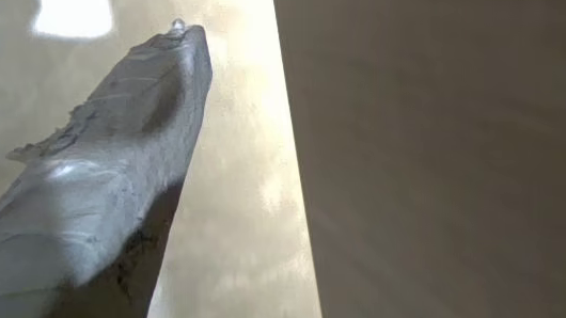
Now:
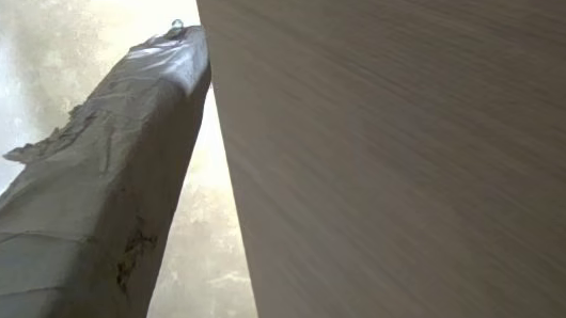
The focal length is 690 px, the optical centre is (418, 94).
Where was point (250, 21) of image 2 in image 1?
[322, 62]
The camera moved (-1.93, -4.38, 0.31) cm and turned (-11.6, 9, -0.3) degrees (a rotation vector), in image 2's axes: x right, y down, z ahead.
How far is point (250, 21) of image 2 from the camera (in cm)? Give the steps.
Same point in image 1: (322, 62)
Lens distortion: small
Without the rotation = (322, 62) rotated by (11.6, -9, 0.3) degrees = (203, -86)
Parallax in y = -86 - 21 = -107 px
Pixels from centre = -86 - 94 = -180 px
Depth = (focal length × move down - pixels from centre × move ahead) / parallax = (690 × (-4.38) - (-180) × 0.31) / (-107) = (-3022.2 - (-55.8)) / (-107) = -2966.4 / (-107) = 27.7 cm
